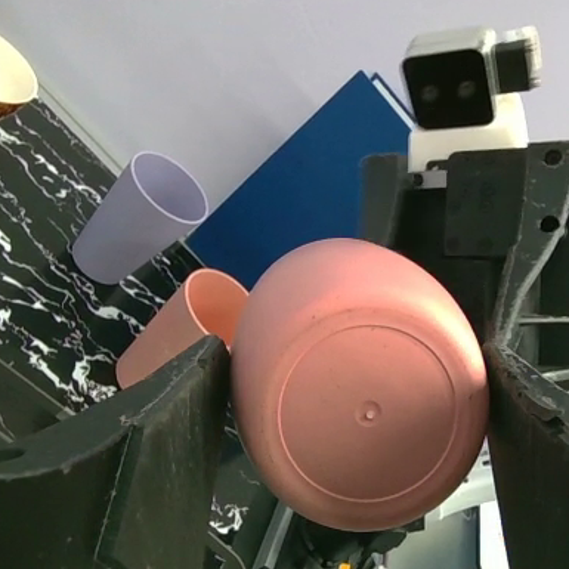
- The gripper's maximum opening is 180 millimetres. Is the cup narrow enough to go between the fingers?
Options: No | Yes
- Yes
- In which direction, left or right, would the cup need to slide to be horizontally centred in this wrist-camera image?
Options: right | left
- right
